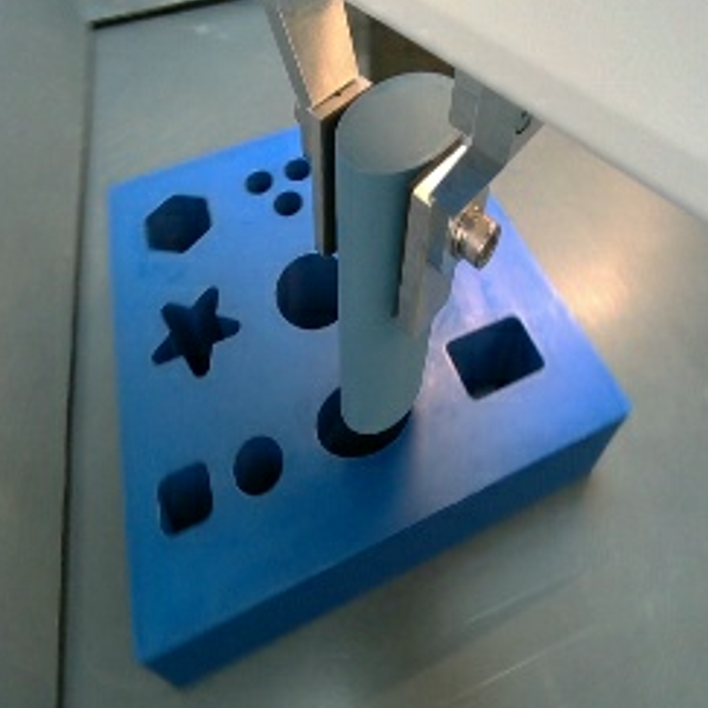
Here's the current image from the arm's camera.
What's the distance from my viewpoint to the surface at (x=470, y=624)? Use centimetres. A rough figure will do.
Approximately 22 centimetres.
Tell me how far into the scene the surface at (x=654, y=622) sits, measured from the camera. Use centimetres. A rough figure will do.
Approximately 22 centimetres.
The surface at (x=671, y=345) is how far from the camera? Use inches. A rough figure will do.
Approximately 11 inches.
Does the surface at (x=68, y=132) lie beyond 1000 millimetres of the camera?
No.
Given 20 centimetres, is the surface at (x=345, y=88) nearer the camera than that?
Yes.
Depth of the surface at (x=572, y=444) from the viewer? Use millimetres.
Approximately 210 millimetres.
